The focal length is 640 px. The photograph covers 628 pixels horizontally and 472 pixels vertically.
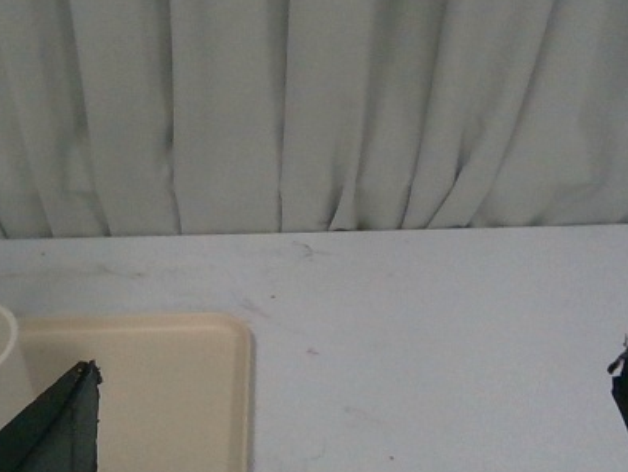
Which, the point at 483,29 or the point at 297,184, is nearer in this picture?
the point at 483,29

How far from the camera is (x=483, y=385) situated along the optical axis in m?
0.466

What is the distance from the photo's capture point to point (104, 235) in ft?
2.074

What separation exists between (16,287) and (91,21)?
246 mm

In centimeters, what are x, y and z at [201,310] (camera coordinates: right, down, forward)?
(-9.5, 6.3, 53.5)

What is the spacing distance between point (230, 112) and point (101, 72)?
0.364 ft

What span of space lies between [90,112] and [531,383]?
0.413 meters

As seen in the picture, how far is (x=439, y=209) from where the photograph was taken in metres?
0.628

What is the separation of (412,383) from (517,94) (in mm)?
258

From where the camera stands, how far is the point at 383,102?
55.1 centimetres

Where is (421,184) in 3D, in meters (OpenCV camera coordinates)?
(0.100, -0.049, 0.601)

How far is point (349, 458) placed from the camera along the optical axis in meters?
0.408

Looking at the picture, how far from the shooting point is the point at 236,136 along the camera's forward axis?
557 mm

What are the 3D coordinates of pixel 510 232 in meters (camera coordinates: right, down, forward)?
(0.197, -0.004, 0.647)

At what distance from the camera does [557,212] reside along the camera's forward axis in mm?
643

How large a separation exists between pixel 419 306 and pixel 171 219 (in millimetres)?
254

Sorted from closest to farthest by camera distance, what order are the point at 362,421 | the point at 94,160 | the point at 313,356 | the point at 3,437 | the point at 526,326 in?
1. the point at 3,437
2. the point at 362,421
3. the point at 313,356
4. the point at 526,326
5. the point at 94,160

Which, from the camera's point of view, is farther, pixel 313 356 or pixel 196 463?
pixel 313 356

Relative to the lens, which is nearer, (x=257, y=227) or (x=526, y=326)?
(x=526, y=326)

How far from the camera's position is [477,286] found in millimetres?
569

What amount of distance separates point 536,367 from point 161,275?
12.81 inches

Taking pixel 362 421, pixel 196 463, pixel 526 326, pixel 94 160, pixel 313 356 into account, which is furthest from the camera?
pixel 94 160

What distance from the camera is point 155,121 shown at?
54.5cm
